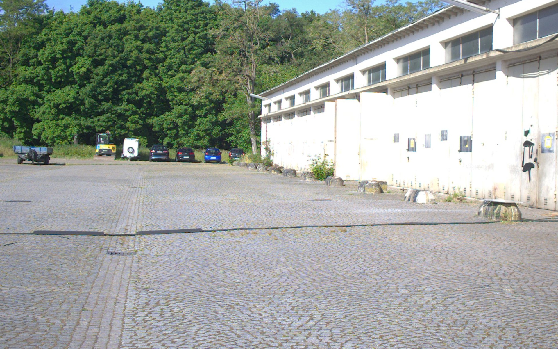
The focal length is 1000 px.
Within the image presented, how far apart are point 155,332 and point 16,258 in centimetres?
589

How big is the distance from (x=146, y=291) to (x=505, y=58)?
17628mm

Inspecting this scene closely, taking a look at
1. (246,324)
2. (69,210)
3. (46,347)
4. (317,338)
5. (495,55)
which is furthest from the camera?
(495,55)

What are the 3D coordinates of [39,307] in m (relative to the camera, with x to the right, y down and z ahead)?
(-2.26, 1.29, 9.49)

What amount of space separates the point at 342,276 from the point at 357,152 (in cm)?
3165

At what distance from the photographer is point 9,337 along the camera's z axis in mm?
7975

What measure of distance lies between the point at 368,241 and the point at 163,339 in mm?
8400

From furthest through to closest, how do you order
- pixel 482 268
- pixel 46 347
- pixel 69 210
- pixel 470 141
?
1. pixel 470 141
2. pixel 69 210
3. pixel 482 268
4. pixel 46 347

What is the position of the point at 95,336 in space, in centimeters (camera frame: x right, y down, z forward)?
(-152, 137, 832)

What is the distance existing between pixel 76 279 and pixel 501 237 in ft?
26.1

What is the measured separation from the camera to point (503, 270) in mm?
12314

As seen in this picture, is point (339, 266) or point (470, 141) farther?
point (470, 141)

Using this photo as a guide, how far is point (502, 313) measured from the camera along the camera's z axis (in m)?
9.18

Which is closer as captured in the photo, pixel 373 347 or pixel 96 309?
pixel 373 347

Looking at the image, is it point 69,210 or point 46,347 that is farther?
point 69,210

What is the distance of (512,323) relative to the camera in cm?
870

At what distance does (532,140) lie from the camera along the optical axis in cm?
2471

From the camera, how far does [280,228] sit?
61.8 ft

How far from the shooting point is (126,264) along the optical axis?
13622 mm

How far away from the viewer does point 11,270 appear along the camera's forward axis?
40.0 feet

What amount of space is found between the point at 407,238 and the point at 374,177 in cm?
2165

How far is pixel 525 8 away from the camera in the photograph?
2490 cm

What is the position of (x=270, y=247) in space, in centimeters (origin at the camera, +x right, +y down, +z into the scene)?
(-10, 118, 1547)
